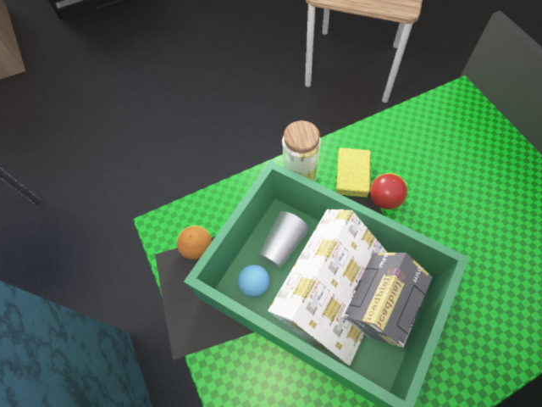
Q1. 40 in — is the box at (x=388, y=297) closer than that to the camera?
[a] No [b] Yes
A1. b

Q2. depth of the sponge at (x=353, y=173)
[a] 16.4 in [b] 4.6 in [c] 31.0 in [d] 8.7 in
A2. c

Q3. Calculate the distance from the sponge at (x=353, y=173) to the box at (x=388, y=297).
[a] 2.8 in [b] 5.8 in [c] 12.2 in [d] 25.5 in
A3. c

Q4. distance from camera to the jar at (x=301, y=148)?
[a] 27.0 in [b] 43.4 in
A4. a

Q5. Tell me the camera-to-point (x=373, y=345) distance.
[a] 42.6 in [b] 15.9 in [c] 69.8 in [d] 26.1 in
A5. d

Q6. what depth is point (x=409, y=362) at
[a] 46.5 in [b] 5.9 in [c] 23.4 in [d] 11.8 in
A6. c

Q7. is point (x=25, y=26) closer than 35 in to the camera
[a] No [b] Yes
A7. a

